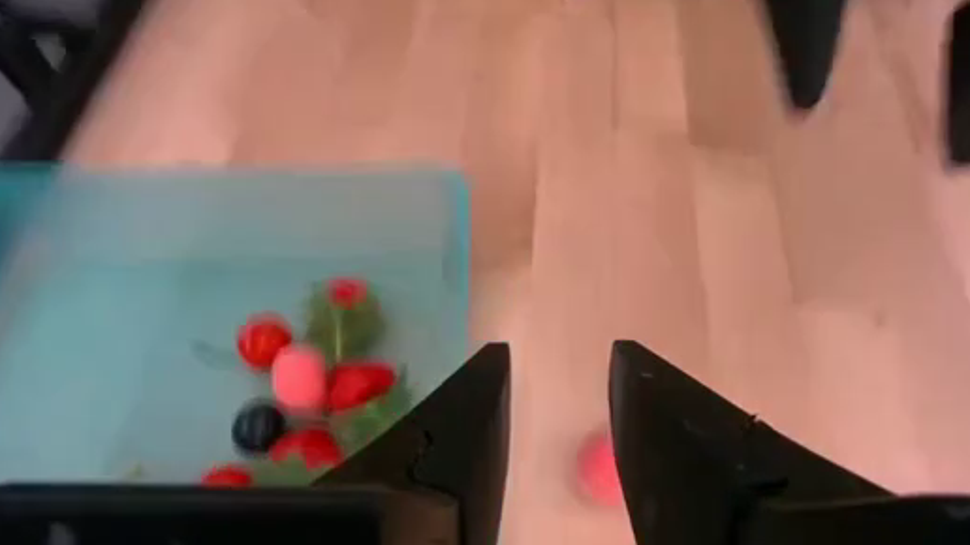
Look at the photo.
**Question:** hmm, the red fruit seen at (265, 335)... left of my hand or right?
**Answer:** Left

**Question:** hmm, the red strawberry seen at (307, 444)... left of my hand or right?
**Answer:** Left

**Question:** hmm, the dark berry seen at (258, 429)... left of my hand or right?
**Answer:** Left

**Question:** Based on the hand-eye camera, up or down to aim at the red strawberry seen at (307, 444)?
**Answer:** Down

**Question:** How far must the jaws travel forward to reach the level of the dark berry seen at (258, 429) in cm?
**Answer:** ~12.8 centimeters

**Question:** What distance separates the red strawberry seen at (307, 444) from the camera in cm?
**Answer:** ~25.6 centimeters

